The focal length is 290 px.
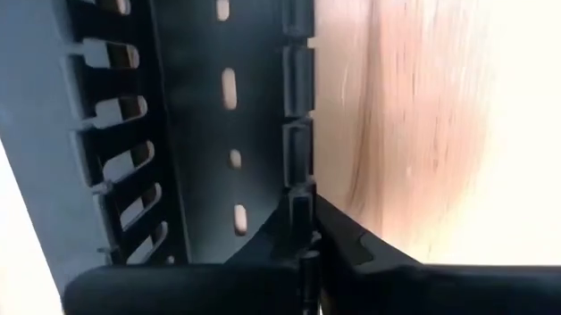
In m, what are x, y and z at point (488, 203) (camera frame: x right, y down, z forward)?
(0.074, 0.017, 0.102)

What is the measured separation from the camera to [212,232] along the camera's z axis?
120 mm

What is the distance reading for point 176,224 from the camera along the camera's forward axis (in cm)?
11.6

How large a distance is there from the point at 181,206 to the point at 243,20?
0.246ft

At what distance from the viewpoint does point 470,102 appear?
0.305 ft

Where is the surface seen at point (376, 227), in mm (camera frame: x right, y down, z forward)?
(36, 27, 109)

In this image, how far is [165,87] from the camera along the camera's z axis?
10.7 cm

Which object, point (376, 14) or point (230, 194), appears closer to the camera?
point (376, 14)

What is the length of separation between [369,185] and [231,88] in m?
0.060

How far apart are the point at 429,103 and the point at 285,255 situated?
7.0 centimetres

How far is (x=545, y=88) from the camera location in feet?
0.295

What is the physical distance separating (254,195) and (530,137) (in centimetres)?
9.7

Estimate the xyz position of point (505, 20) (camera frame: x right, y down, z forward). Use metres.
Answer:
(0.067, -0.041, 0.086)

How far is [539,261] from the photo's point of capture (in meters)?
0.106

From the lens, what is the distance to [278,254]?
61mm

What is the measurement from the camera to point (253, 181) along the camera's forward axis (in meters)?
0.111

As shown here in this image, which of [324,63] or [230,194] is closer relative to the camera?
[324,63]

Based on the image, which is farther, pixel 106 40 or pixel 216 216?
pixel 216 216

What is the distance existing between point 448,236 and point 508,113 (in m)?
0.047

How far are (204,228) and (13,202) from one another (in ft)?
0.272

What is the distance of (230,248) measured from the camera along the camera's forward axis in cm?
12.1
